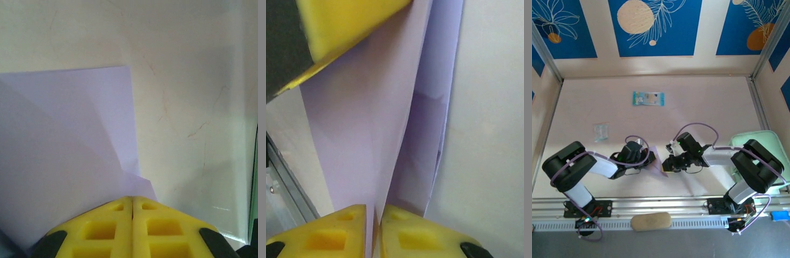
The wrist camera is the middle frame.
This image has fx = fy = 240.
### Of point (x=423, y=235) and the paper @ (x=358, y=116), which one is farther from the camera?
The paper @ (x=358, y=116)

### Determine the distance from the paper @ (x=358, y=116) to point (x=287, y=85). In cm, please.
About 5.9 cm

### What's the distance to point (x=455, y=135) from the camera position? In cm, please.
About 8.9 cm

